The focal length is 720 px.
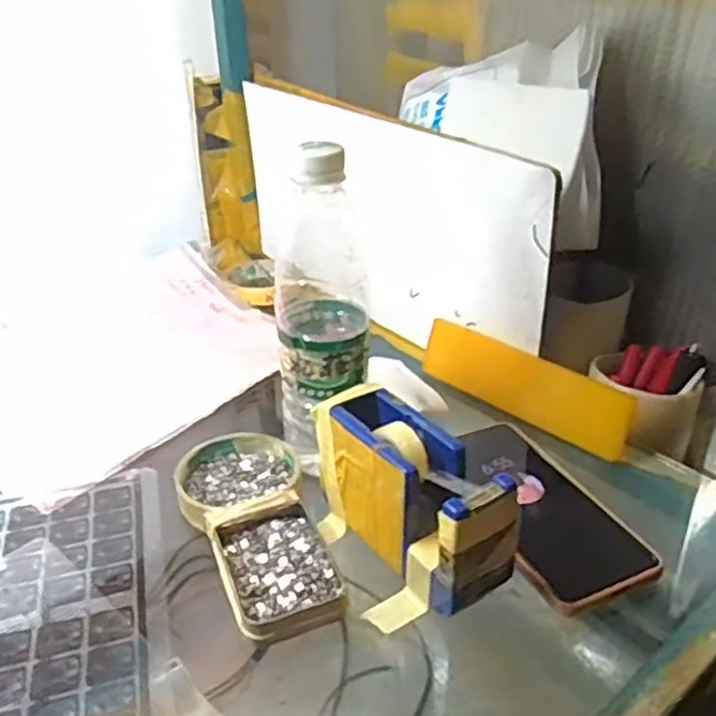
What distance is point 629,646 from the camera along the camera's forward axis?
1.935 ft

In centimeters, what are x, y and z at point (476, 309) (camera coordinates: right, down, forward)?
(10.1, -4.2, 61.3)

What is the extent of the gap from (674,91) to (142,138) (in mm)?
532

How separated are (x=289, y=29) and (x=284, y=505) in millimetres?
784

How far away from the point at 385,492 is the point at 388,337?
0.310 meters

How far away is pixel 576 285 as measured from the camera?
0.676 m

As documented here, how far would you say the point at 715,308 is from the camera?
0.572 metres

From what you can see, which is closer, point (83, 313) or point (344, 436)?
point (344, 436)

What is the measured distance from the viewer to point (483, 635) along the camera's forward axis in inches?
22.21

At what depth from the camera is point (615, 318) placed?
626 mm

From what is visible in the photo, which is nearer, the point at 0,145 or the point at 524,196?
the point at 524,196

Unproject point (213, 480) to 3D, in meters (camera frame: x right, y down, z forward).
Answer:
(-0.101, 0.086, 0.501)

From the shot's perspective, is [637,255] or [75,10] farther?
[75,10]

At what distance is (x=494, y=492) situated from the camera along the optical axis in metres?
0.376

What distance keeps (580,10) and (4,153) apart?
0.589 metres

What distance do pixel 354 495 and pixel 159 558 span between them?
0.964 feet

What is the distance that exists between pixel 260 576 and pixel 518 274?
297mm

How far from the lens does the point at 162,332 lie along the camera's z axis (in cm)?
71.4

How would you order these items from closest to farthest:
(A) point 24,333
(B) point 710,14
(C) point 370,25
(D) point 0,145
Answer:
(B) point 710,14, (A) point 24,333, (D) point 0,145, (C) point 370,25

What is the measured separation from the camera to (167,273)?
0.764m

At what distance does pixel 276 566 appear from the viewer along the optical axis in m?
0.429

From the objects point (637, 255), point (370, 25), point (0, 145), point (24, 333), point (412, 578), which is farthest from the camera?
point (370, 25)

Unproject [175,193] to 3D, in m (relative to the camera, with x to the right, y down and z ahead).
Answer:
(-0.204, -0.184, 0.803)
